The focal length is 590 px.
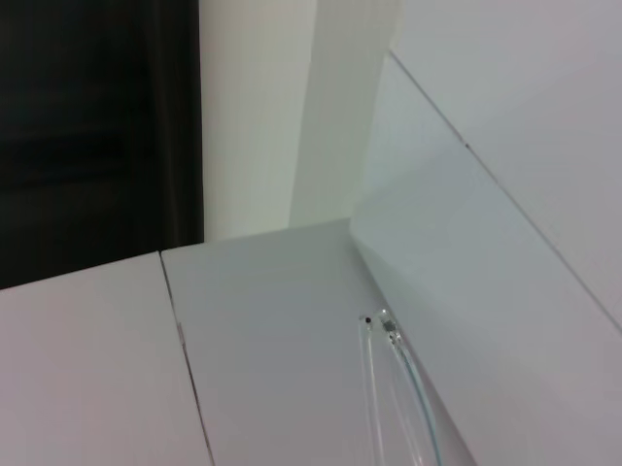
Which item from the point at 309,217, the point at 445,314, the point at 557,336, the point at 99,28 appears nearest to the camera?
the point at 557,336

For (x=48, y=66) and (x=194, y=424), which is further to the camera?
(x=48, y=66)

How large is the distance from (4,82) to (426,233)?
239.9 cm

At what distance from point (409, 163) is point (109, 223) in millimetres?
2712

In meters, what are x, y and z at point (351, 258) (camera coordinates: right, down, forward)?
(0.060, 0.044, 1.052)

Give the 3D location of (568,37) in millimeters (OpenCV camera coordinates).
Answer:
(209, -165, 497)

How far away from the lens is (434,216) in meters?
0.76

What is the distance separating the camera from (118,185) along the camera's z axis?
3033 millimetres

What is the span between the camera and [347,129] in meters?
1.12

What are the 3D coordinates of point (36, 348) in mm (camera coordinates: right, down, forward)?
(-427, 173, 903)

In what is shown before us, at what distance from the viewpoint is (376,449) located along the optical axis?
2.689 feet

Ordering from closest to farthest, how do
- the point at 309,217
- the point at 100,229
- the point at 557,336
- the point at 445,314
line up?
the point at 557,336 → the point at 445,314 → the point at 309,217 → the point at 100,229

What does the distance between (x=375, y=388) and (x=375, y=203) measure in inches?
11.09

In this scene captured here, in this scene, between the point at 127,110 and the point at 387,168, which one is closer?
the point at 387,168

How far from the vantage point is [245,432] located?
2.708ft

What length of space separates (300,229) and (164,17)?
1788 millimetres

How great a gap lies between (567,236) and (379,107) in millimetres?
371

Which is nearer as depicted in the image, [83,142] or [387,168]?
[387,168]

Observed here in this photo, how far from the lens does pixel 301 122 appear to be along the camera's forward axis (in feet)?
4.35

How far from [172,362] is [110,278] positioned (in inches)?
8.23

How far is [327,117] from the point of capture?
119.3 centimetres

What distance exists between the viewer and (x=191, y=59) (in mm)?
2644

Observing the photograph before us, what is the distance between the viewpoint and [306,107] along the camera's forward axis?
1278mm
